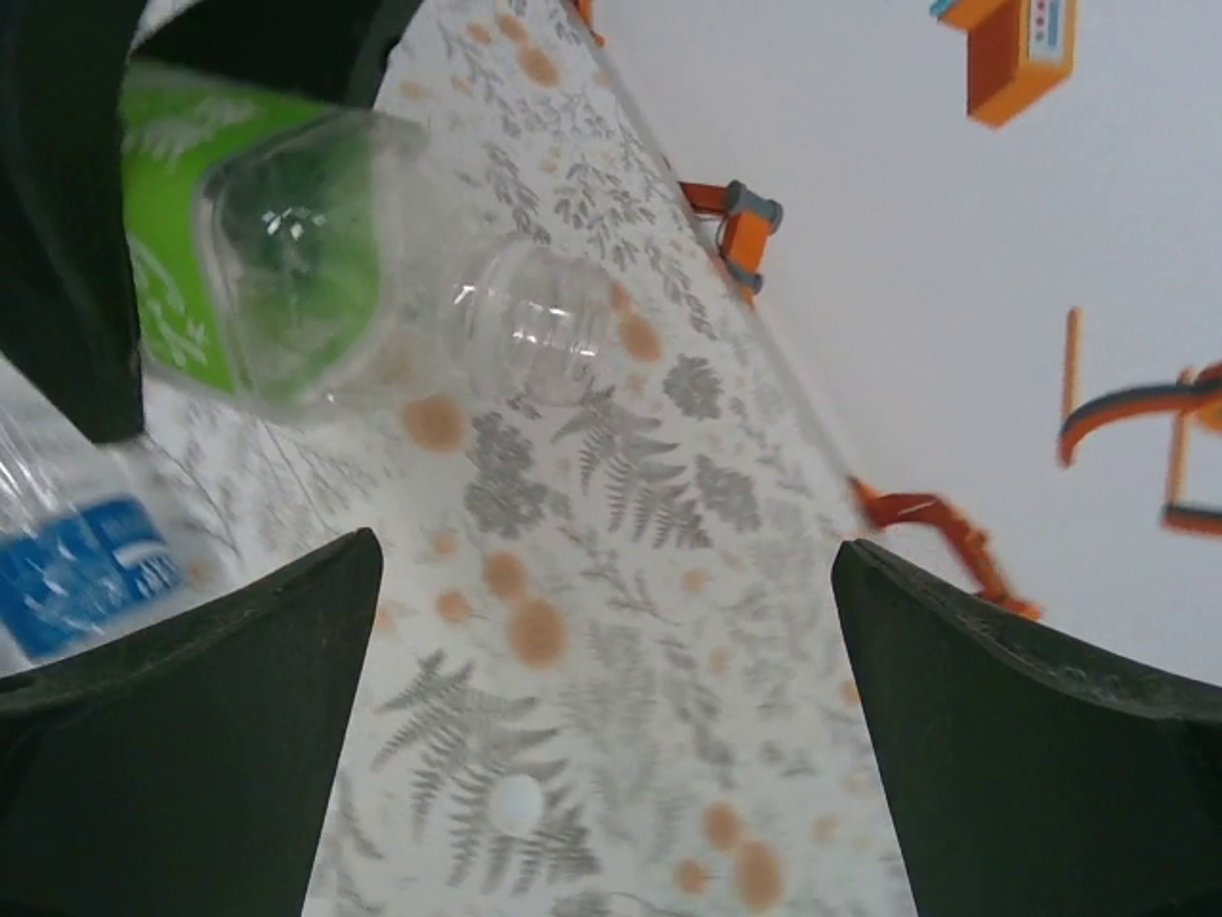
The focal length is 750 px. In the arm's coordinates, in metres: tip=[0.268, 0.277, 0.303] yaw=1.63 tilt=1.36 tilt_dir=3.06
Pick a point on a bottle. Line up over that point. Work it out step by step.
Bottle: at (319, 272)
Where the gripper would land: (271, 704)
Error right in the image ~ -0.063 m, after correcting for the viewing angle (in raw pixels, the point is right of the landing spot)
Error up in the image ~ 0.041 m
Image right, in the arm's axes = (cos(yaw), sin(yaw)) = (cos(1.63), sin(1.63)) = (-0.059, 0.998)
Image up, in the arm's axes = (-sin(yaw), cos(yaw)) = (-0.998, -0.059)
Move = error right * image right + error up * image up = -0.063 * (-0.059, 0.998) + 0.041 * (-0.998, -0.059) = (-0.037, -0.065) m
New position = tip + move = (0.268, 0.277) + (-0.037, -0.065) = (0.231, 0.212) m
Length of the move = sqrt((-0.037)**2 + (-0.065)**2) = 0.075 m
Lined up to begin with (within 0.02 m)? 0.075 >= 0.02, so no
